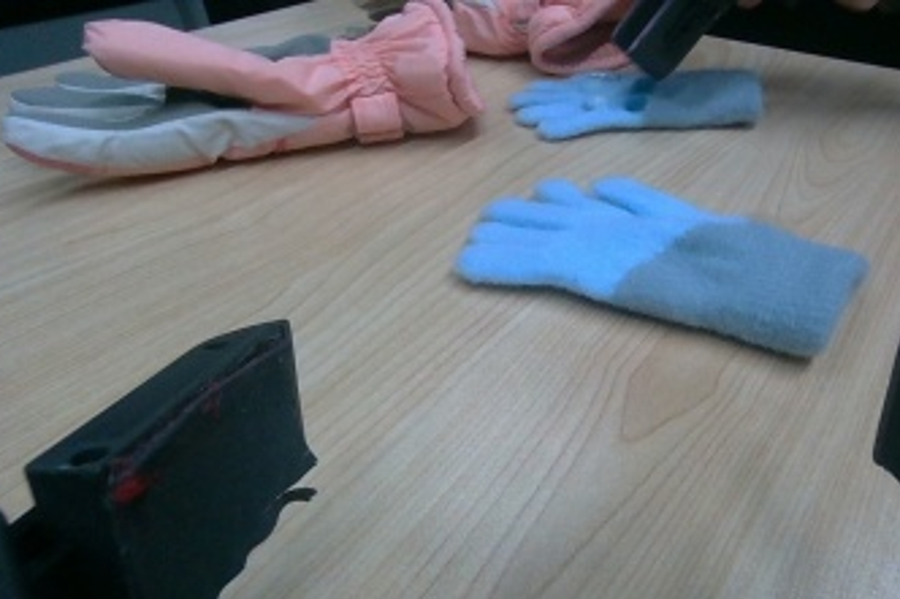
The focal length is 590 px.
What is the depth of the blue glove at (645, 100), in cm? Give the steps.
Real span ≈ 12.9 cm
Opposite edges: (516, 111), (759, 91)
Span in the image = √((759 - 516)² + (111 - 91)²) = 244 px
Depth = focal length · real span / span in the image = 590 · 12.9 / 244 = 31.2 cm
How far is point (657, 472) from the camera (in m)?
0.15
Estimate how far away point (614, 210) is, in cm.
23.0
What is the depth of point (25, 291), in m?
0.21
